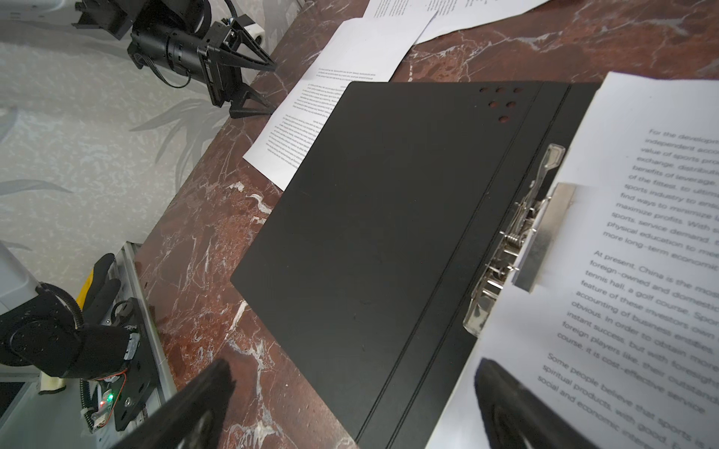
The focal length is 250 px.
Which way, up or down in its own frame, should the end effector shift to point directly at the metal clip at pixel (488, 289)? down
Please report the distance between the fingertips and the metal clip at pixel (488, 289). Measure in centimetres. approx. 12.4 centimetres
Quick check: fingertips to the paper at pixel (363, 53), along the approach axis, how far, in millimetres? approx. 394 millimetres
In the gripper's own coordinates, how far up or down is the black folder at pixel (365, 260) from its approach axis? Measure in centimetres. down 4.5 centimetres
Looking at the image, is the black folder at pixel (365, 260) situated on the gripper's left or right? right
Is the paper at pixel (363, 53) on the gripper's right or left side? right
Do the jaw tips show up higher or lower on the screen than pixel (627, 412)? higher
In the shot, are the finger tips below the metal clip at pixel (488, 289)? yes
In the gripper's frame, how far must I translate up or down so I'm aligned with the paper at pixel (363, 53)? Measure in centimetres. up 13.4 centimetres
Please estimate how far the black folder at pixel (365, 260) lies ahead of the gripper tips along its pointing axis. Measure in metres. approx. 0.134 metres
